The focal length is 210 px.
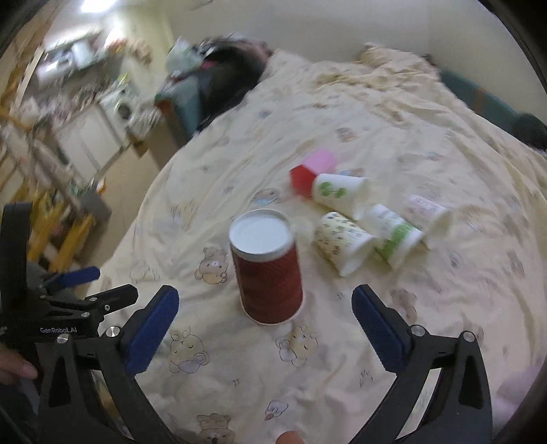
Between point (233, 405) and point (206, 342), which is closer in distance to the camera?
point (233, 405)

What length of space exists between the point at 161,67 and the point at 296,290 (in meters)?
3.502

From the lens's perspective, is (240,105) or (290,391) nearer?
(290,391)

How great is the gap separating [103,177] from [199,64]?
172.2 cm

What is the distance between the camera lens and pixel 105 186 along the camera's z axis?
63.90 inches

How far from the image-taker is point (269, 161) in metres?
0.459

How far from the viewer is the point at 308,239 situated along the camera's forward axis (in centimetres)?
31.4

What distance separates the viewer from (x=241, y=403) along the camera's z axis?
0.588 ft

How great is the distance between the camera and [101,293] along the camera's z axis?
0.406 ft

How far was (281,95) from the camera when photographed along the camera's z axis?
0.692m

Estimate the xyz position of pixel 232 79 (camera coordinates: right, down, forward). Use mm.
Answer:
(-154, -708, 816)

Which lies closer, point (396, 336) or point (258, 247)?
point (396, 336)

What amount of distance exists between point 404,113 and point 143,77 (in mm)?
3137

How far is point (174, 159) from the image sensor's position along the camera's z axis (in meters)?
0.457

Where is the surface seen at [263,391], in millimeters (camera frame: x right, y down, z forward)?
(-2, 188, 187)

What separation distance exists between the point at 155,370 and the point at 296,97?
854mm

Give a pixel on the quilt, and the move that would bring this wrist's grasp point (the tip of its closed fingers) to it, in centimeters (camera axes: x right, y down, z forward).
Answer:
[427,137], offset (46.6, -29.6, 29.9)

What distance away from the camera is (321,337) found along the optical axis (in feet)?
0.706
